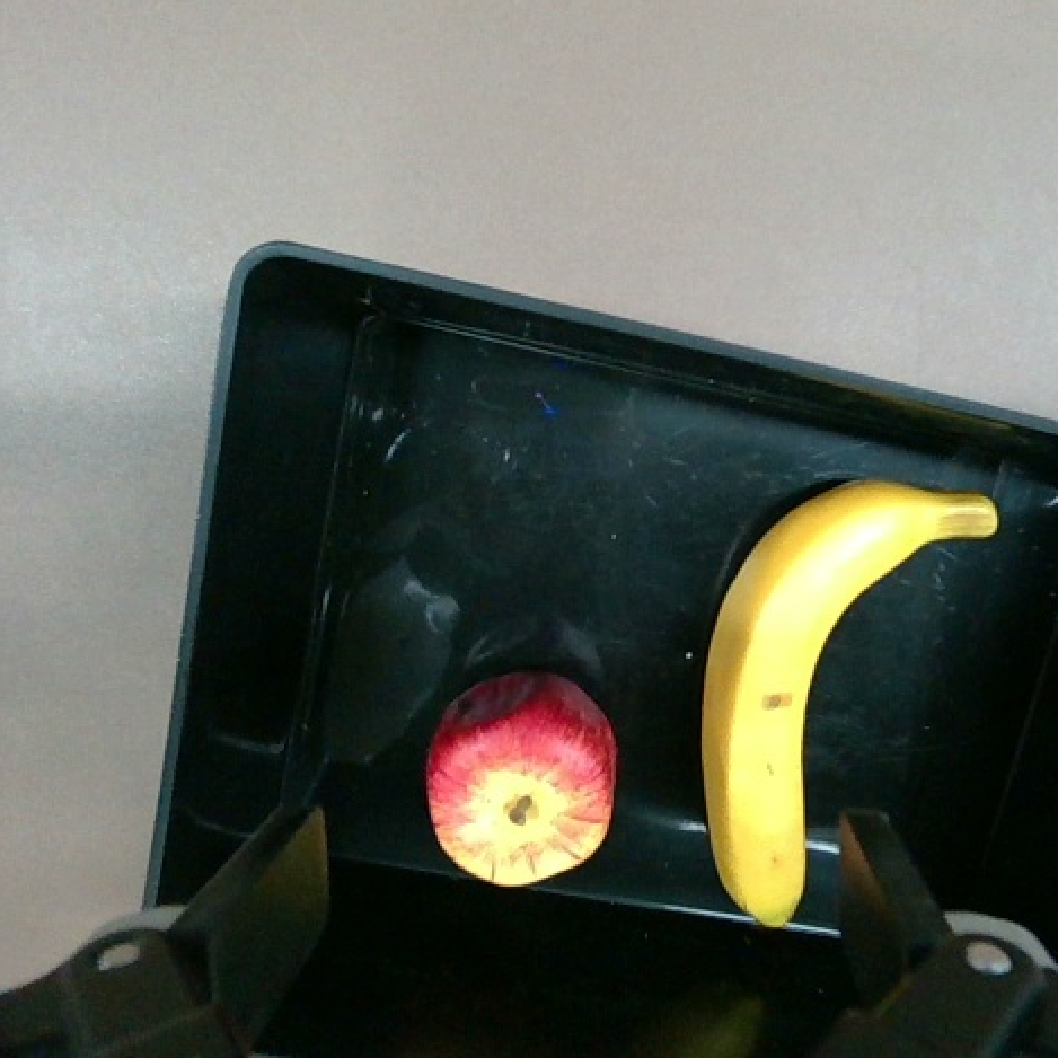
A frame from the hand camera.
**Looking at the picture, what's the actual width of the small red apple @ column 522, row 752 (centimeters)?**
Around 6.3 cm

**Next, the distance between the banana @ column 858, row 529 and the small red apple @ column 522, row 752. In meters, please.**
Around 0.140 m

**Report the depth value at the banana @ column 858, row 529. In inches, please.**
Around 12.3 in

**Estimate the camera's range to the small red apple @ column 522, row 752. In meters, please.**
Around 0.289 m

